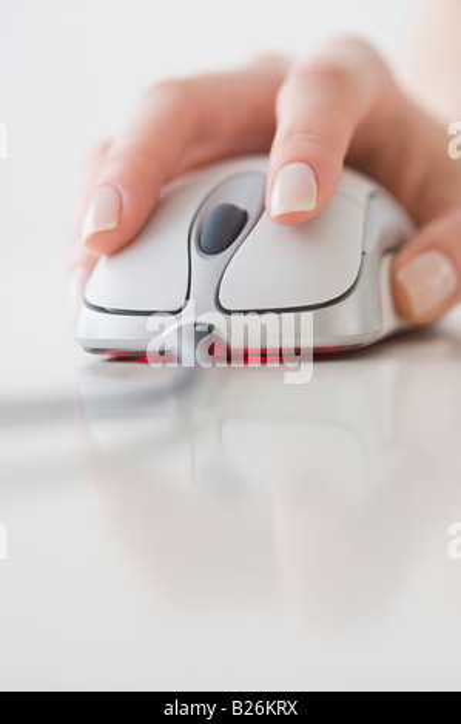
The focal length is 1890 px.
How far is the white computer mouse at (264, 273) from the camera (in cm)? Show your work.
Edges: (76, 325), (404, 325)
True span: about 5.6 cm
Span in the image = 404 - 76 = 328 px
Distance = focal length * true span / span in the image = 1890 * 5.6 / 328 = 32.3 cm
